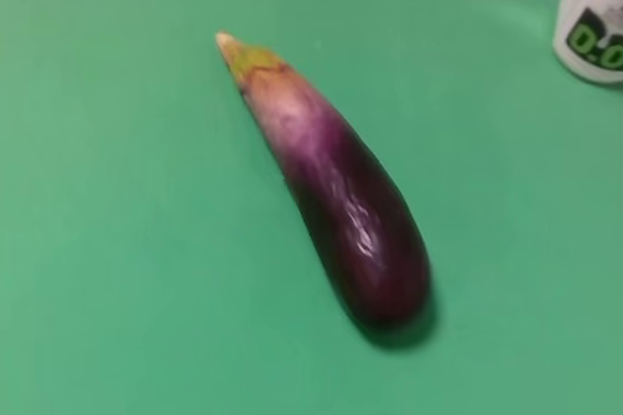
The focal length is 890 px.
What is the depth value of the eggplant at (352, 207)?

Close to 33.0 cm.

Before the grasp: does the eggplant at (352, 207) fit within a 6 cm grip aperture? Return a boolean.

True

